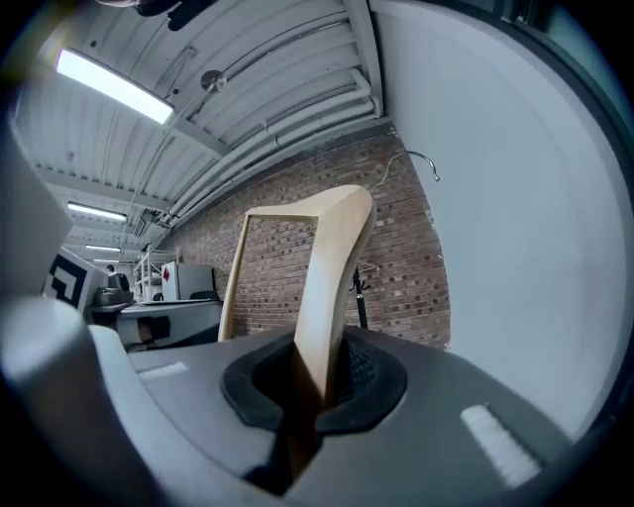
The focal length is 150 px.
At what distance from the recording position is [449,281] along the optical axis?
908 mm

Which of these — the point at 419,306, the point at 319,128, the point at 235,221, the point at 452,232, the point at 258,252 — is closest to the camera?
the point at 452,232

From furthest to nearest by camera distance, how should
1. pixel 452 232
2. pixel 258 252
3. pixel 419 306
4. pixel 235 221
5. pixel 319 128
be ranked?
pixel 235 221
pixel 258 252
pixel 319 128
pixel 419 306
pixel 452 232

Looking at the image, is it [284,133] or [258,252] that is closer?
[284,133]

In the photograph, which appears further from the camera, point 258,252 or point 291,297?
point 258,252

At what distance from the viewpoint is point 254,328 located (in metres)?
1.518

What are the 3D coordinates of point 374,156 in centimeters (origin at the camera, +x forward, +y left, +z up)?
(119.8, -50.4, 86.5)

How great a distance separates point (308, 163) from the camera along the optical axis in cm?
142.8

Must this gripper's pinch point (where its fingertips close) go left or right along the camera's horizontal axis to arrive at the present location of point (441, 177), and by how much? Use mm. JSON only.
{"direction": "right", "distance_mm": 771}

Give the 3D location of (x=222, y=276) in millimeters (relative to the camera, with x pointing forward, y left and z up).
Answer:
(1750, 1284, -339)

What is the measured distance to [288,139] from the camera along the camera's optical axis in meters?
1.227

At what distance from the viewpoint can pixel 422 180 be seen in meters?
1.017

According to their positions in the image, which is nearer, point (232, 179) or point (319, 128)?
point (319, 128)

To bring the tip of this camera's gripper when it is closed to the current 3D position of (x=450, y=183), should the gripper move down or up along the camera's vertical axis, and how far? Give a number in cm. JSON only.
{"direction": "up", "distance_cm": 44.3}

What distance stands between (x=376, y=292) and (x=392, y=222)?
576 millimetres

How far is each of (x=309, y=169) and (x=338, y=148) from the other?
0.368 metres

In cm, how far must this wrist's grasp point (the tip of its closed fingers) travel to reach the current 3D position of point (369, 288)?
112.8

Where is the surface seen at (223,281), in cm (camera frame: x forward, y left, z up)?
(173.6, 126.2, -40.2)

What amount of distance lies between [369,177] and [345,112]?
63.1cm

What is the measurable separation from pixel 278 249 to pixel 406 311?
1273mm

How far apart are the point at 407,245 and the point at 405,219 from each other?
0.679ft

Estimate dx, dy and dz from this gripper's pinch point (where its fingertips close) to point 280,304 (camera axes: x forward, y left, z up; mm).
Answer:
(1307, 383, -480)

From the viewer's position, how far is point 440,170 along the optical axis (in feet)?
2.355

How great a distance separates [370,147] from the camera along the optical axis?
121.5 centimetres

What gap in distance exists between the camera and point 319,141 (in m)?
1.383

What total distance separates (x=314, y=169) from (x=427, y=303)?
1570mm

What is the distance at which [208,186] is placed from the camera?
63.74 inches
